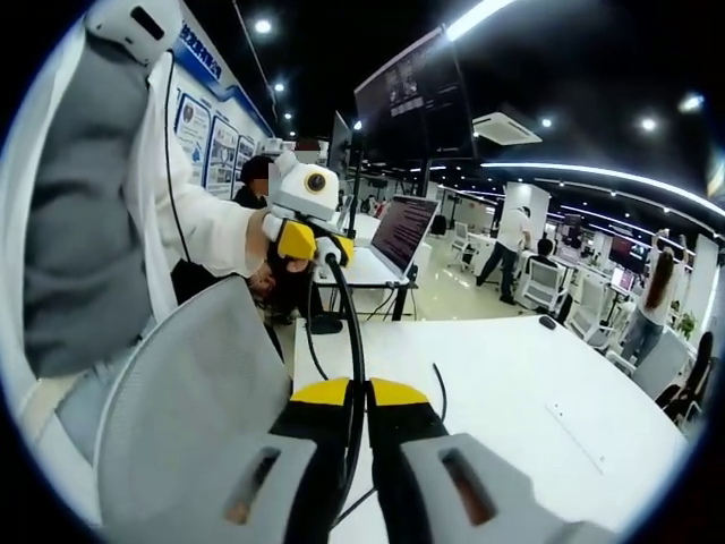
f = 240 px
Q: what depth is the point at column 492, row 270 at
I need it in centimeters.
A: 350.7 cm.
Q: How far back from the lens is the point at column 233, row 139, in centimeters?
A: 248.3 cm.
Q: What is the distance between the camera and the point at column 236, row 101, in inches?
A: 83.8 in.
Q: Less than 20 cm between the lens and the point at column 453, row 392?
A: Nope.
